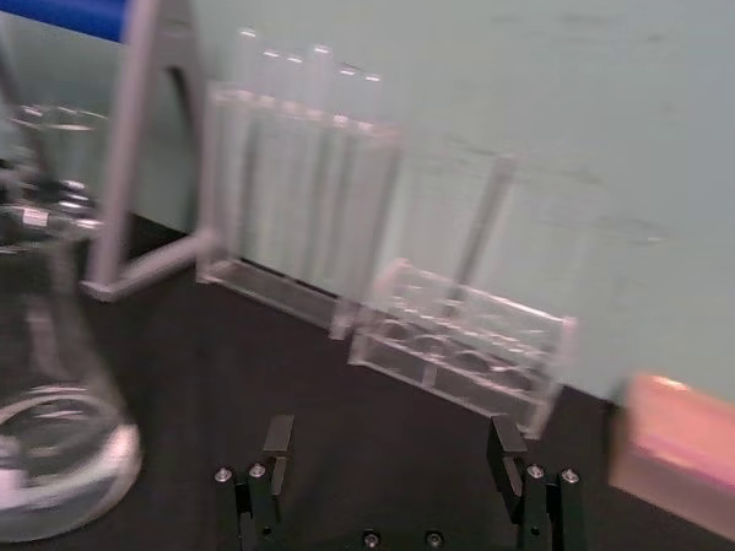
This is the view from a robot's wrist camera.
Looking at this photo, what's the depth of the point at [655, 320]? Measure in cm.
38.6 cm or so.
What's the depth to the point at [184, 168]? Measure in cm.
Close to 53.2 cm.
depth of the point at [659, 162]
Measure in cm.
34.6 cm.
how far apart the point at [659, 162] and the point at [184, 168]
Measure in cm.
About 45.4 cm, straight-line.
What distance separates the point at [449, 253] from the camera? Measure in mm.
438 mm, roughly.
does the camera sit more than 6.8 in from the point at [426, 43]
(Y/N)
Y
